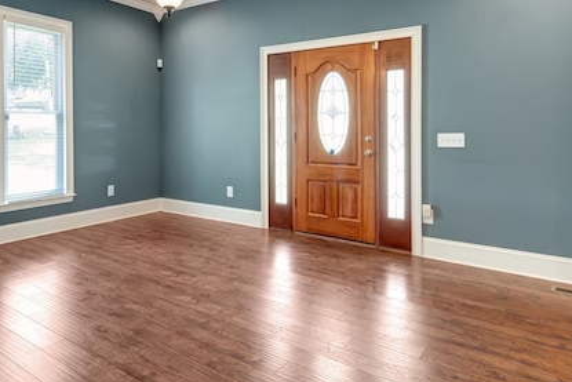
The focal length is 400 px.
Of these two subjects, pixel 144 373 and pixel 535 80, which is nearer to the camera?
pixel 144 373

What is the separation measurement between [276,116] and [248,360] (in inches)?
128

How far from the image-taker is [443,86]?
13.0ft

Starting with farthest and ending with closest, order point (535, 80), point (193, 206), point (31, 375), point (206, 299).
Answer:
point (193, 206) → point (535, 80) → point (206, 299) → point (31, 375)

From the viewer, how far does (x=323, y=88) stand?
4576 millimetres

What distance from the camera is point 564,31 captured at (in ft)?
11.5

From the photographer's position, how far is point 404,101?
4.15m

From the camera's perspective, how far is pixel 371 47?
13.9 feet

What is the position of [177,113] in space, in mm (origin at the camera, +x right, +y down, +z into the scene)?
(-1617, -1142, 5719)

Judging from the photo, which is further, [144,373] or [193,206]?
[193,206]

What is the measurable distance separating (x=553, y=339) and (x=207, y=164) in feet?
13.2

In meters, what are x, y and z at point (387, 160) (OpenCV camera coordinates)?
(1.01, -0.33, 4.30)

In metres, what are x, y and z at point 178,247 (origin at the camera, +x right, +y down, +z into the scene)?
(-1.15, 0.59, 4.22)

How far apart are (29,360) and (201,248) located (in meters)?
2.19

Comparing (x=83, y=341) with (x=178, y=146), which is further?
(x=178, y=146)

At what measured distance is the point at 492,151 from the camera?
385cm

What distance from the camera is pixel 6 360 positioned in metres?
2.06

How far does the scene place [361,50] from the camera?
4.29 meters

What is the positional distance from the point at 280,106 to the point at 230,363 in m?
3.32

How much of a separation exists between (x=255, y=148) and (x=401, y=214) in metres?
1.89

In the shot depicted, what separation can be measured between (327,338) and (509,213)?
2.25m

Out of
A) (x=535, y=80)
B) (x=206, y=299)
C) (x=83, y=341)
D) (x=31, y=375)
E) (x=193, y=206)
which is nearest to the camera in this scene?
(x=31, y=375)

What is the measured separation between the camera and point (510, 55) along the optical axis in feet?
12.1
